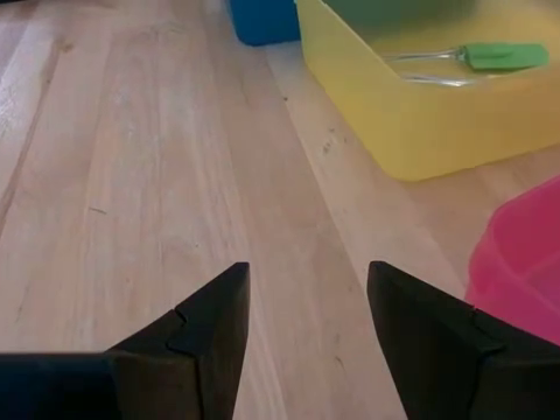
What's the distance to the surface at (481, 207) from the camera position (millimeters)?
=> 211 millimeters
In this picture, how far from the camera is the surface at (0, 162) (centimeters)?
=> 25.5 centimeters
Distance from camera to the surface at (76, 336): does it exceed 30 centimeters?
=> no
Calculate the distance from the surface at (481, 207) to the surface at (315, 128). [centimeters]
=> 11.5 centimeters
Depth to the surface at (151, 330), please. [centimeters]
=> 6.5 centimeters
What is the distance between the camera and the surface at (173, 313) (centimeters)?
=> 7.2 centimeters
